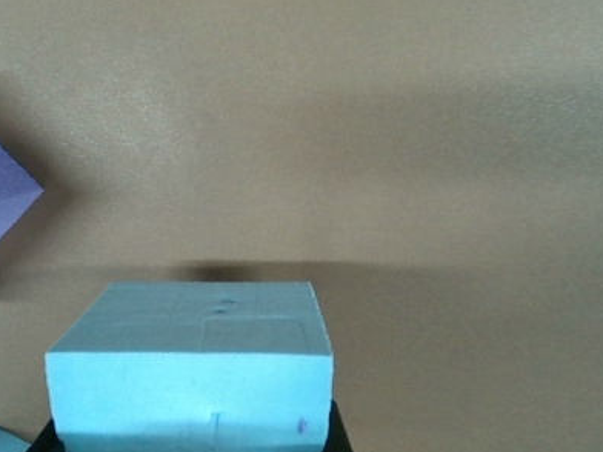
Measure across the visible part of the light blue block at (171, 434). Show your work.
True size: about 5.9 cm
Edges: (59, 434), (325, 434)
Size in pixels = 325 - 59 = 266 px
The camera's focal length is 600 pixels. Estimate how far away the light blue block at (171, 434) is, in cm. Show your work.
Distance = focal length * true size / size in pixels = 600 * 5.9 / 266 = 13.3 cm
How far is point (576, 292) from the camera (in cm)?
20.6
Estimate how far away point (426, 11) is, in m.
0.20
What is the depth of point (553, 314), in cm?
20.8
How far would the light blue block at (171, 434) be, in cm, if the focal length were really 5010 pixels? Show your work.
Distance = focal length * true size / size in pixels = 5010 * 5.9 / 266 = 111.1 cm
